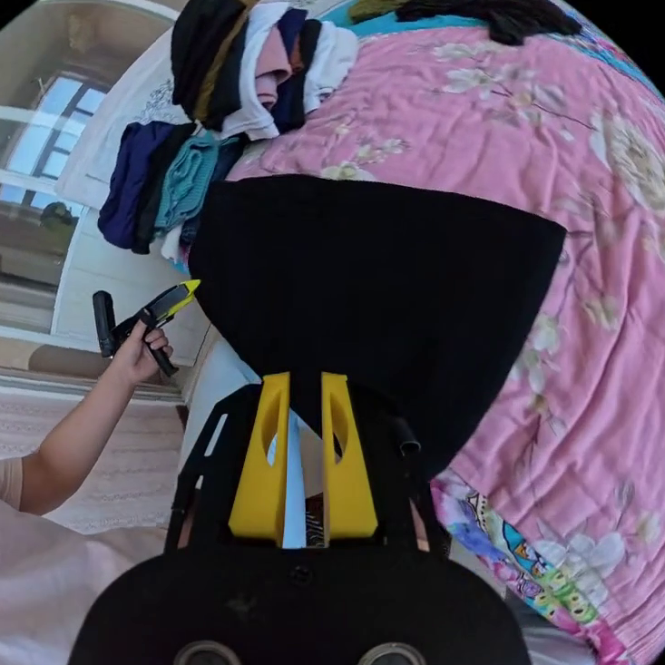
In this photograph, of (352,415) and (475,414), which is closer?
(352,415)

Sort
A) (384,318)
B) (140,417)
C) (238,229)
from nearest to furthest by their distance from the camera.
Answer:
(384,318)
(238,229)
(140,417)

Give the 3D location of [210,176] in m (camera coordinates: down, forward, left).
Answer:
(-0.407, 0.539, 0.288)

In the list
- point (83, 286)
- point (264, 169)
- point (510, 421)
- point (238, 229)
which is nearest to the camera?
point (510, 421)

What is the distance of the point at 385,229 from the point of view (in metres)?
0.25

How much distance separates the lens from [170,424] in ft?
4.37

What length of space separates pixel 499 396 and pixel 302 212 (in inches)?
11.42

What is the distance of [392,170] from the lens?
29.5cm

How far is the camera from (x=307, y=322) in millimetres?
280

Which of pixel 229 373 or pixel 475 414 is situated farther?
pixel 229 373

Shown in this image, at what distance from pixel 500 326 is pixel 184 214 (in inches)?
26.13

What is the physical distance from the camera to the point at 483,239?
197mm

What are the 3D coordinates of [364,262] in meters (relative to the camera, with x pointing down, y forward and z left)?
(-0.070, 0.253, -0.032)

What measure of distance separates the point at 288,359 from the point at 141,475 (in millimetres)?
1242

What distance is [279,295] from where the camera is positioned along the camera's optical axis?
30.7 cm

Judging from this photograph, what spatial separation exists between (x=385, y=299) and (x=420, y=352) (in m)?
0.06

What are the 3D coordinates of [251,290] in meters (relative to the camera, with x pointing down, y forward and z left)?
(-0.059, 0.334, 0.108)

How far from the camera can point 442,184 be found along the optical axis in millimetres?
257

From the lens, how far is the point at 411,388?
21.0cm

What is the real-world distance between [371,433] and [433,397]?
0.14 metres

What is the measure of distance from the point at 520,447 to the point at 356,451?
7.08 inches

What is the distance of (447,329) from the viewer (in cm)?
20.3
